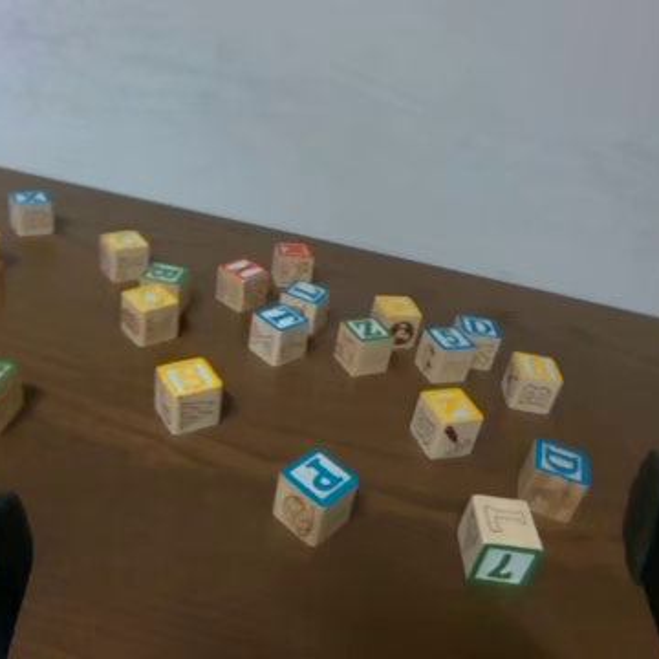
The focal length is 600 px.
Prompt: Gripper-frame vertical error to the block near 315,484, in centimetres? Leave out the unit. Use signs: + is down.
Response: 12.2

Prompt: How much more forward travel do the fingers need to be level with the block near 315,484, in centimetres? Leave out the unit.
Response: 16.4

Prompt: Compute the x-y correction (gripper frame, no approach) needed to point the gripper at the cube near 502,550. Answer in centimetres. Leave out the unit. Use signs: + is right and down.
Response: [8.5, 14.5]

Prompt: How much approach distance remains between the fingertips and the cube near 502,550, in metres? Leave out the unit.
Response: 0.144

